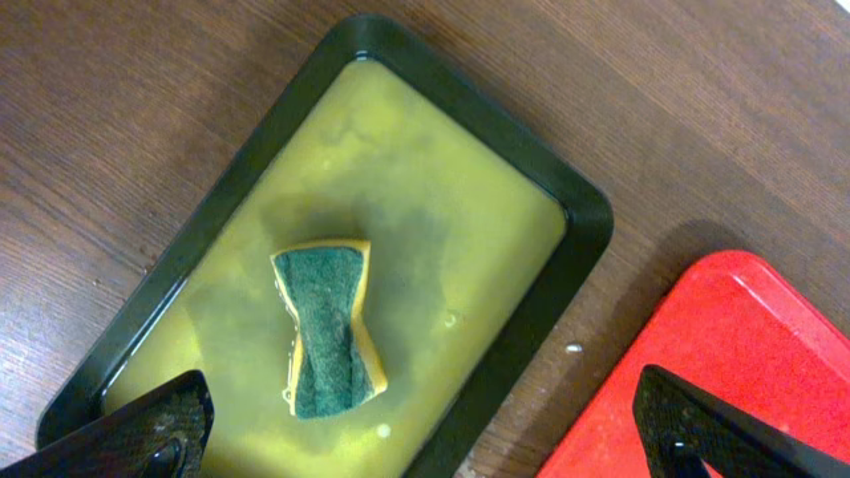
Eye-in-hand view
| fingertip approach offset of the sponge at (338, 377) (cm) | 10.4 |
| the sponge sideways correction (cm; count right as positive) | -4.7 |
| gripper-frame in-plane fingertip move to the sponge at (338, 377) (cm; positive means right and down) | [-4.7, 9.6] |
